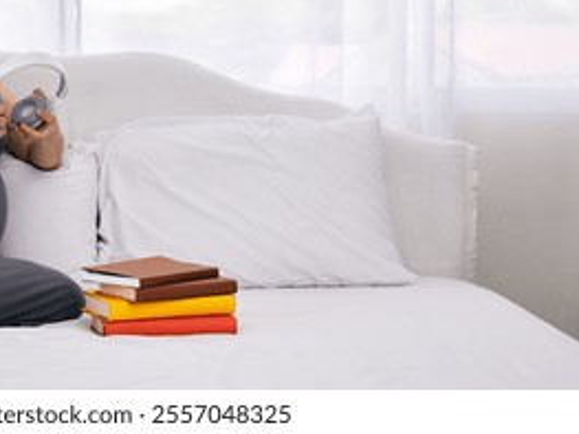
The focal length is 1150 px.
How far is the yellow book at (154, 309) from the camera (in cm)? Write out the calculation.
Endpoints: (85, 306), (236, 309)
Physical size ≈ 25.1 cm
Size in the image = √((236 − 85)² + (309 − 306)²) = 151 px
Depth = focal length × physical size / size in the image = 1150 × 25.1 / 151 = 191.2 cm
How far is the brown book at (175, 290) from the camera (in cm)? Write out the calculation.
Endpoints: (97, 293), (237, 282)
Physical size ≈ 23.4 cm
Size in the image = √((237 − 97)² + (293 − 282)²) = 140 px
Depth = focal length × physical size / size in the image = 1150 × 23.4 / 140 = 192.2 cm
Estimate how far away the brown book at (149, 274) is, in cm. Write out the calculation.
Endpoints: (84, 281), (206, 265)
Physical size ≈ 20.8 cm
Size in the image = √((206 − 84)² + (281 − 265)²) = 123 px
Depth = focal length × physical size / size in the image = 1150 × 20.8 / 123 = 194.5 cm
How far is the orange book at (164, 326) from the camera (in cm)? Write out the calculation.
Endpoints: (91, 327), (237, 325)
Physical size ≈ 24.3 cm
Size in the image = √((237 − 91)² + (327 − 325)²) = 146 px
Depth = focal length × physical size / size in the image = 1150 × 24.3 / 146 = 191.4 cm
